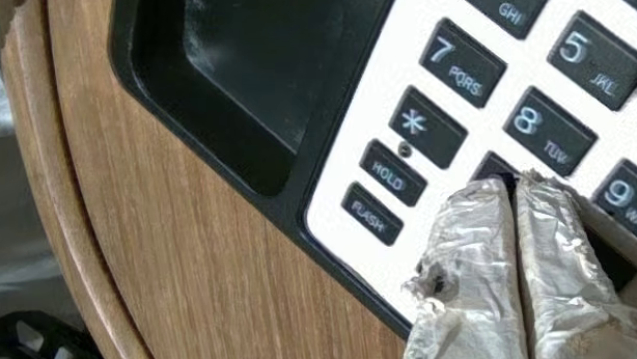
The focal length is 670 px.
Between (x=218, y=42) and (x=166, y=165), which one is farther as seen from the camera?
(x=166, y=165)

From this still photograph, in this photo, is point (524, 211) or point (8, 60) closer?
point (524, 211)

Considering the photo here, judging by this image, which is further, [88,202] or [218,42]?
[88,202]

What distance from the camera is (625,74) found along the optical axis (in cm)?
10.0

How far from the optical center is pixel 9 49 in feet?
0.846

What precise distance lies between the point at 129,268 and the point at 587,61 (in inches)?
7.80

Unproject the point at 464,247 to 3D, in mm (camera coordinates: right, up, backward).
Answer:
(23, -11, -104)

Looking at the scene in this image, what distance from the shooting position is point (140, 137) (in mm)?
236

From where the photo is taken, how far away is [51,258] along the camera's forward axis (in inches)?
24.99

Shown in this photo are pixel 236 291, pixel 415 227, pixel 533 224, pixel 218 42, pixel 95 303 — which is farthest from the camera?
pixel 95 303

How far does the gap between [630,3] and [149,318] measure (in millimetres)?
210

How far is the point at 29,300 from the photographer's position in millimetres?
642

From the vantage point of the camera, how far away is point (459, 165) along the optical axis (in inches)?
4.96

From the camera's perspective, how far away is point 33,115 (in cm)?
26.3

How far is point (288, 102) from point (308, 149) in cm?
1.9

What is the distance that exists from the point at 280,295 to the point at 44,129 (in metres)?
0.110

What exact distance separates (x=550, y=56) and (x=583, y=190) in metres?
0.024

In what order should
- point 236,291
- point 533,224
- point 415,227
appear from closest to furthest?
point 533,224 → point 415,227 → point 236,291

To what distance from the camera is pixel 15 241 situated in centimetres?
60.9

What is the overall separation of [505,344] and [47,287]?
0.624 metres

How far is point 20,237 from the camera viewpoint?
610mm

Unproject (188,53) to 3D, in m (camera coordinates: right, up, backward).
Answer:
(-0.032, 0.031, -0.183)

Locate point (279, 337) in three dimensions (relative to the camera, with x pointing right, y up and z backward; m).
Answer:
(-0.012, -0.052, -0.221)
